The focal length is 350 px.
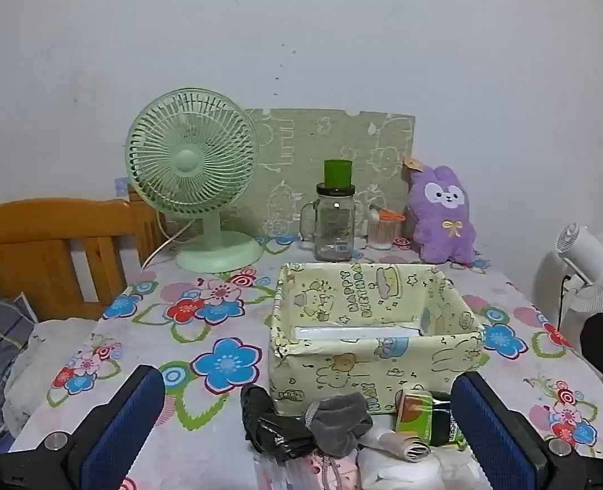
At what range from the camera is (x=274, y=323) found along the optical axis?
0.296 m

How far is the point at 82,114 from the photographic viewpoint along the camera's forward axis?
660 mm

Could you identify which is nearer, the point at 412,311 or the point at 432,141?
the point at 412,311

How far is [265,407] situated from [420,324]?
0.245 metres

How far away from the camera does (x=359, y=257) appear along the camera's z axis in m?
0.675

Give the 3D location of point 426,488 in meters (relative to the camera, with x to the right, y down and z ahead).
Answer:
(0.088, 0.169, 0.186)

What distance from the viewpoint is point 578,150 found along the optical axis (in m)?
0.703

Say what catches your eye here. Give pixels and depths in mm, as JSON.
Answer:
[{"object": "box", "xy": [375, 355], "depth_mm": 274}]

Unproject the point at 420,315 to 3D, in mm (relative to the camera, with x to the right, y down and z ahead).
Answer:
(155, 90, 423)

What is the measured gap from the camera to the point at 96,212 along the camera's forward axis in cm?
71.5

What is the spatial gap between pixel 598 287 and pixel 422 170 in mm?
545

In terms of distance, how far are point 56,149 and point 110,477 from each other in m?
0.894

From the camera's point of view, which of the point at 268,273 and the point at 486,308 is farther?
the point at 268,273

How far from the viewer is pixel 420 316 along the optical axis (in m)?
0.423

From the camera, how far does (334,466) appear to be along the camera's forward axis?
0.245 meters

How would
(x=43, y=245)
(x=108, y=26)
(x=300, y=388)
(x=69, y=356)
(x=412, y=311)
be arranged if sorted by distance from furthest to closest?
(x=43, y=245) → (x=108, y=26) → (x=69, y=356) → (x=412, y=311) → (x=300, y=388)

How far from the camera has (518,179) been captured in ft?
2.424

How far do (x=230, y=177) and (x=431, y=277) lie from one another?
33.2 centimetres
